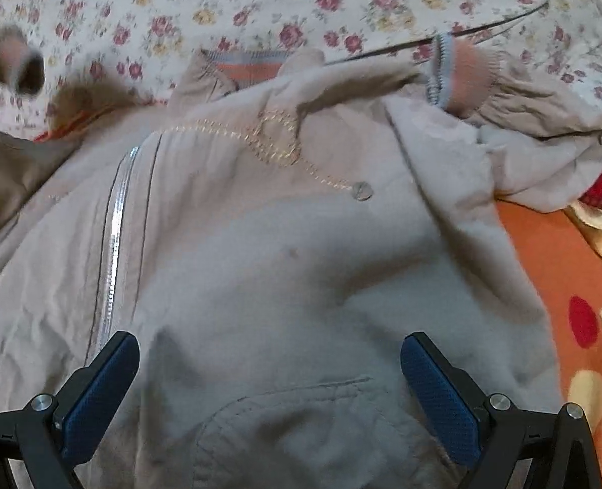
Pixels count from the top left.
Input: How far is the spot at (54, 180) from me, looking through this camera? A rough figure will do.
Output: 0.23m
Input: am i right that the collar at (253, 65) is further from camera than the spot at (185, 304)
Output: yes
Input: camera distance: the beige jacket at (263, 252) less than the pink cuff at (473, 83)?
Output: yes
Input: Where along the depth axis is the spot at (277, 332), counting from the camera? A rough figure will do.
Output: 0.12m
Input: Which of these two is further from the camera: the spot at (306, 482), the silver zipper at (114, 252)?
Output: the silver zipper at (114, 252)
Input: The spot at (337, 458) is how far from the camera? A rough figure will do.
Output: 0.10m
